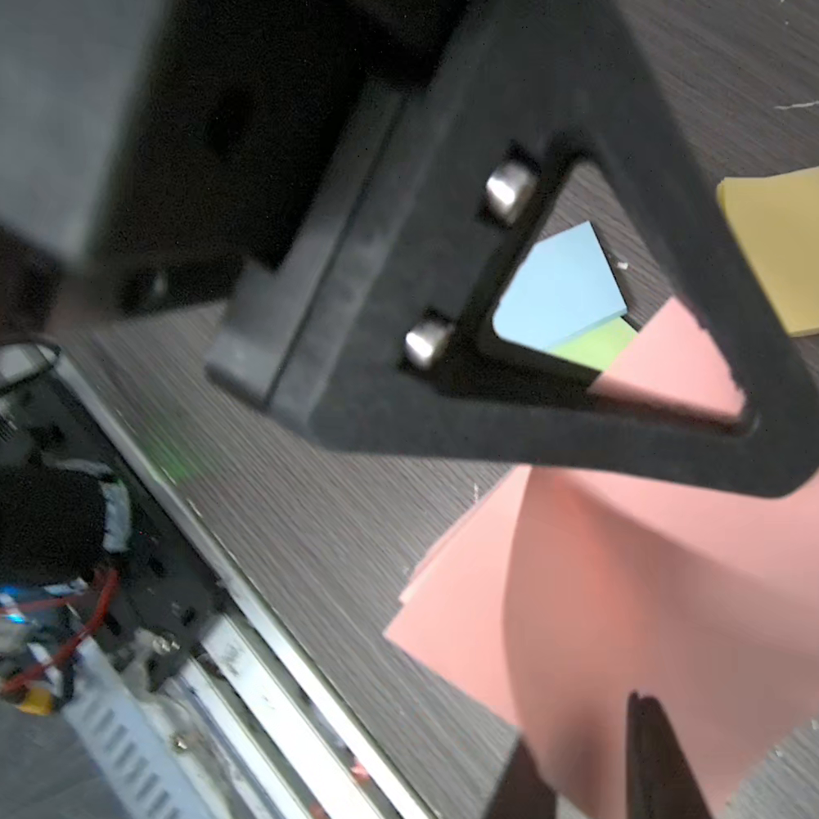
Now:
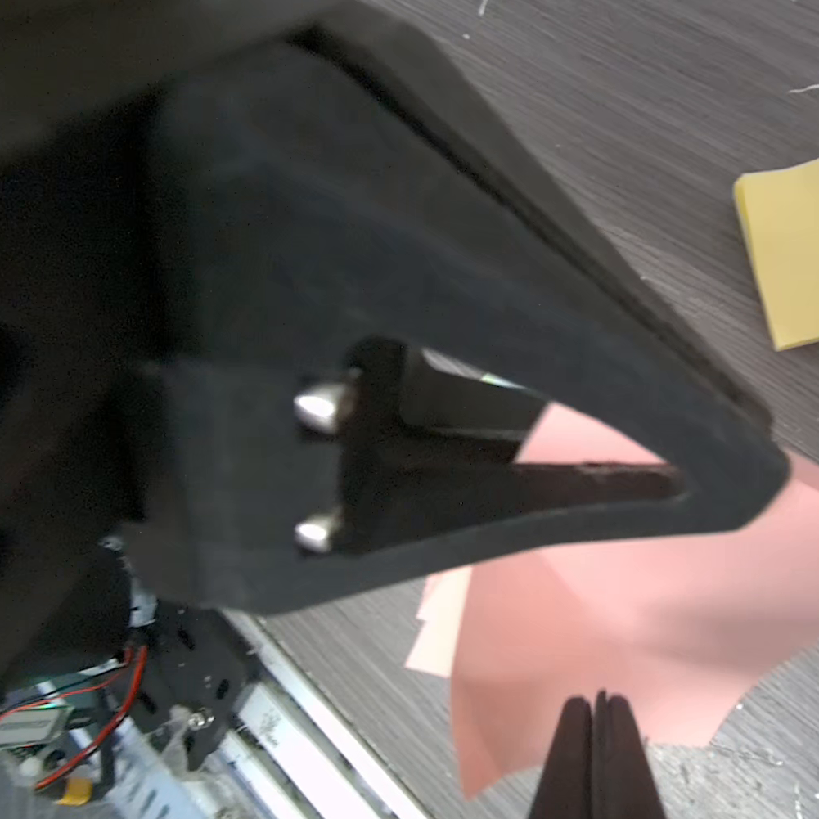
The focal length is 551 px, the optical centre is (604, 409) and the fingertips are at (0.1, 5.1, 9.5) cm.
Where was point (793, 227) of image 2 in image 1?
[768, 231]
